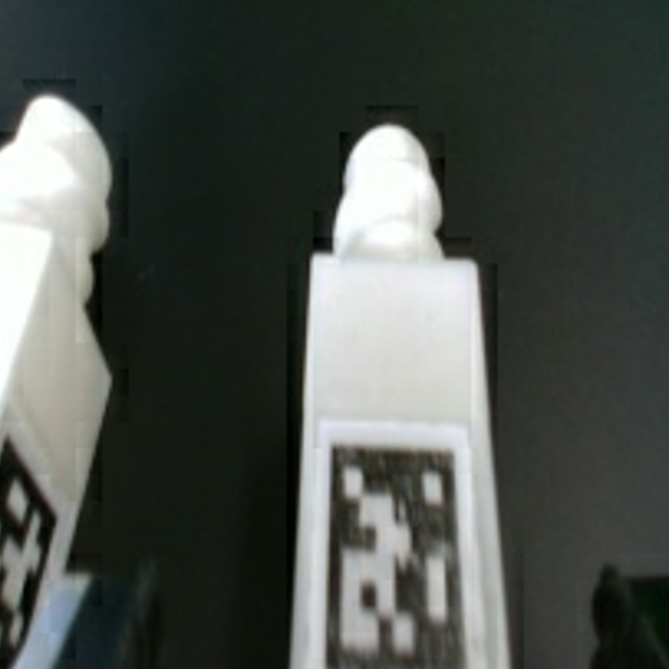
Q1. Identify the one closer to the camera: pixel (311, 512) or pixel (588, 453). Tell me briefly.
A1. Looks like pixel (311, 512).

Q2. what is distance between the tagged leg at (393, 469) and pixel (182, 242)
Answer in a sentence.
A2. That's roughly 7.9 cm.

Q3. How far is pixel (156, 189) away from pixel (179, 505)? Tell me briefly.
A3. Best guess: 5.5 cm.

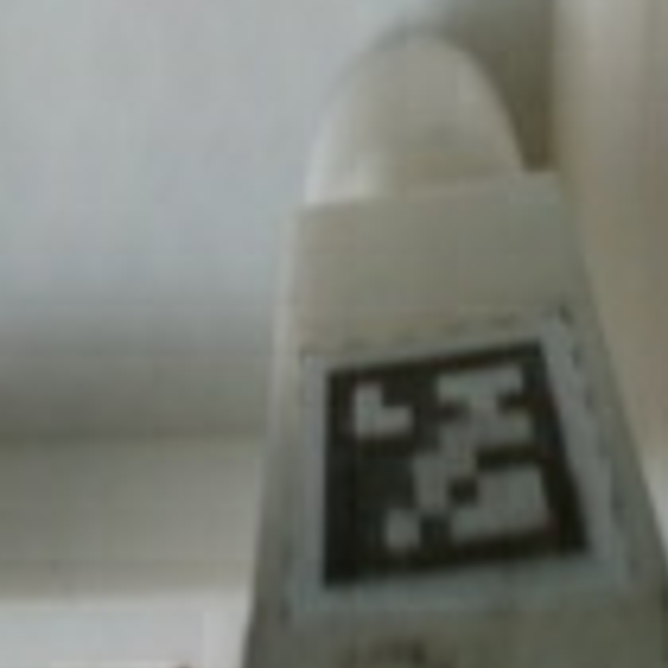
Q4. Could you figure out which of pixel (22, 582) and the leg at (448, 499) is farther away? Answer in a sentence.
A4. Pixel (22, 582) is farther.

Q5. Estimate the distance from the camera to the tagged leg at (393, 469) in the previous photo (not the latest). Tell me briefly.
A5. 8.0 cm, roughly.

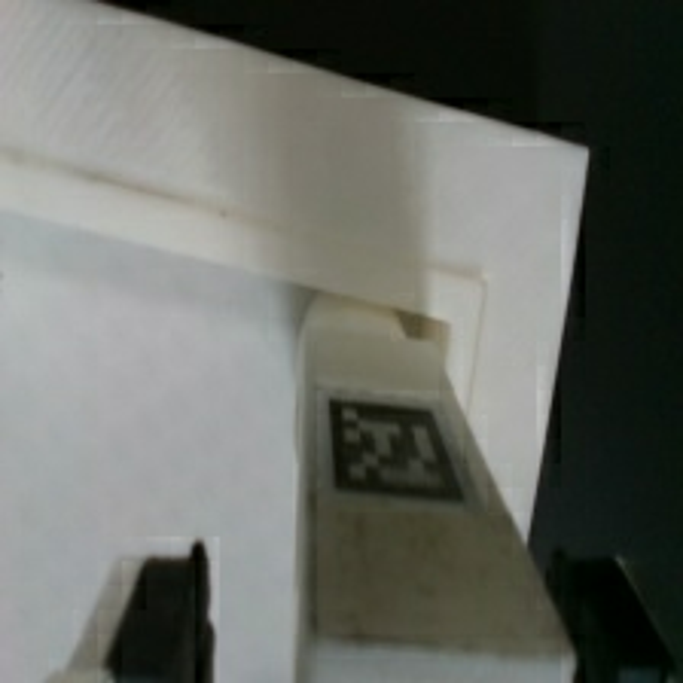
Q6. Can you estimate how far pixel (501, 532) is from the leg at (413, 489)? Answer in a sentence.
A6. My estimate is 1.3 cm.

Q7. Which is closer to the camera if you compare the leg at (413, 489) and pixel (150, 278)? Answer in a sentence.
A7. The leg at (413, 489) is closest.

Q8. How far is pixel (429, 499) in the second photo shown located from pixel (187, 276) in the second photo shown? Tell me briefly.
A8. roughly 7.5 cm

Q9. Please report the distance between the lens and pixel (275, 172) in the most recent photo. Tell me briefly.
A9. 10.5 cm from the camera.

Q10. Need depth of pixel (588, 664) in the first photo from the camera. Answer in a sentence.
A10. The camera is 9.9 cm from pixel (588, 664) in the first photo.

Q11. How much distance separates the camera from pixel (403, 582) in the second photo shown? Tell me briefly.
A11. 7.5 cm, roughly.

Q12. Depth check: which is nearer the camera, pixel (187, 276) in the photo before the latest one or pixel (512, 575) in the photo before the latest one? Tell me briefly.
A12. pixel (512, 575) in the photo before the latest one

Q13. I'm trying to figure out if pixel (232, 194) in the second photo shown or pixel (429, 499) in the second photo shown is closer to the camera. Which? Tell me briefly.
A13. Should be pixel (429, 499) in the second photo shown.

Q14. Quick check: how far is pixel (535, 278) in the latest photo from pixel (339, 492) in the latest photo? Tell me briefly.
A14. Approximately 6.6 cm.

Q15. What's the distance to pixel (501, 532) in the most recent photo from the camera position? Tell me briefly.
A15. 6.8 cm or so.

